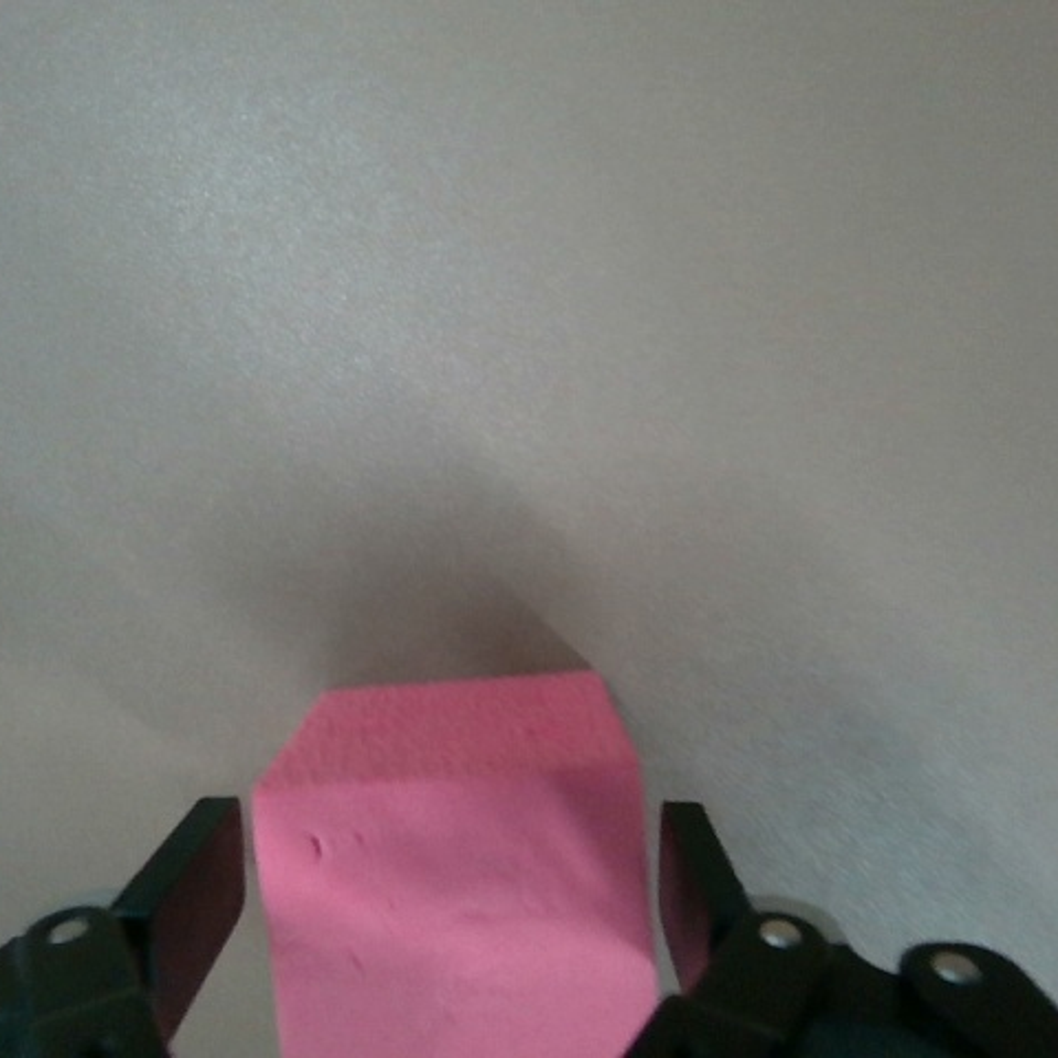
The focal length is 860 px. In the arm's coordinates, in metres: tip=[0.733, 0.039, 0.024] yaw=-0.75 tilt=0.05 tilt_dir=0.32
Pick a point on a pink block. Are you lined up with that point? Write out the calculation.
Pink block: pixel (448, 827)
Going straight down, the gripper lands at: (449, 861)
Offset right in the image ≈ 0.002 m
Offset up in the image ≈ 0.020 m
Image right, in the arm's axes = (cos(yaw), sin(yaw)) = (cos(-0.75), sin(-0.75)) = (0.732, -0.682)
Image up, in the arm's axes = (-sin(yaw), cos(yaw)) = (0.682, 0.732)
Move = offset right × image right + offset up × image up = 0.002 × (0.732, -0.682) + 0.020 × (0.682, 0.732) = (0.015, 0.013) m
Target = tip + move = (0.733, 0.039) + (0.015, 0.013) = (0.748, 0.052) m
Length of the move = √(0.015² + 0.013²) = 0.01985 m
Lined up (within 0.02 m)? 0.01985 < 0.02, so yes
